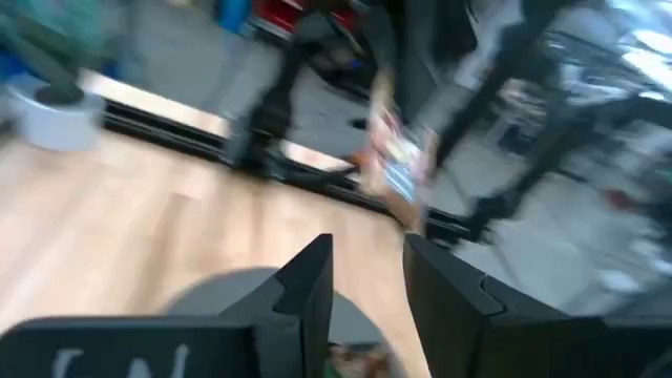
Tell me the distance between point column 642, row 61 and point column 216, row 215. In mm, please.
4924 mm
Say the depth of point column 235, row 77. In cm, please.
319.3 cm
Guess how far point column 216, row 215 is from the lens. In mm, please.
575 mm
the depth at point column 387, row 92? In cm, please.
20.5 cm
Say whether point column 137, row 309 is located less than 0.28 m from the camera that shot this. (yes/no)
no
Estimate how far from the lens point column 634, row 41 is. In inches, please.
143.7 in
